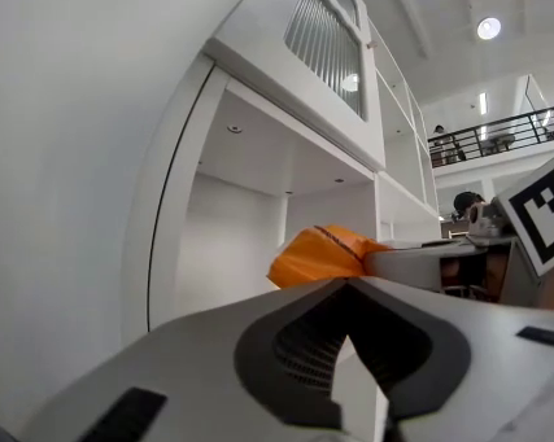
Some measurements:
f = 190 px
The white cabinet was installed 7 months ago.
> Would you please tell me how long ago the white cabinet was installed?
The white cabinet was installed 7 months ago.
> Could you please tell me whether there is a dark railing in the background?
Yes, there is a dark railing along the upper level in the background.
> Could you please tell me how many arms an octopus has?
An octopus has eight arms.
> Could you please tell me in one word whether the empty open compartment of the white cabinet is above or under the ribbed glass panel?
Under
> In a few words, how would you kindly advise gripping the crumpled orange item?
Gently pinch a raised fold.
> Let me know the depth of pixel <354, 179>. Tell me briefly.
The camera is separated from pixel <354, 179> by 11.8 in.
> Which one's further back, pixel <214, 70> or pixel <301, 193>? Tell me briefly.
Comparing pixel <301, 193> and pixel <214, 70>, the more distant object is pixel <301, 193>.
